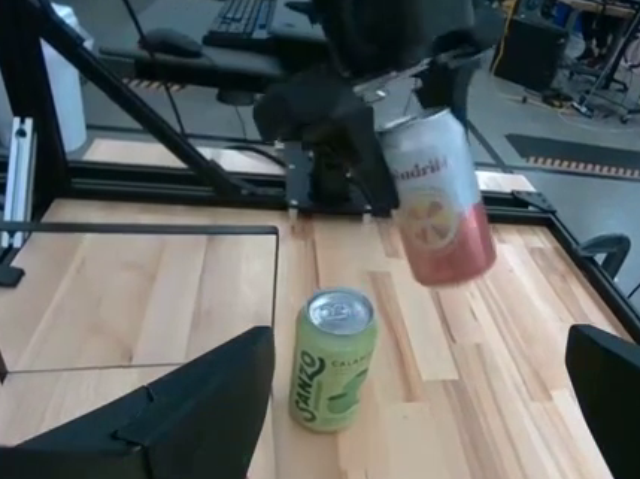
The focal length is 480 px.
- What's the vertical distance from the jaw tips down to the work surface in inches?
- 12.1 inches
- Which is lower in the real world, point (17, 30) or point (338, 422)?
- point (338, 422)
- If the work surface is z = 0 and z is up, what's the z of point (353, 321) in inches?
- 4.8 inches
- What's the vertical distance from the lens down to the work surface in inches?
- 15.1 inches
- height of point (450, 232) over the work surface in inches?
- 8.2 inches
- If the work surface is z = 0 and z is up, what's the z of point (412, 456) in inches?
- 0.0 inches
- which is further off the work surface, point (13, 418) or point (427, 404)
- point (13, 418)
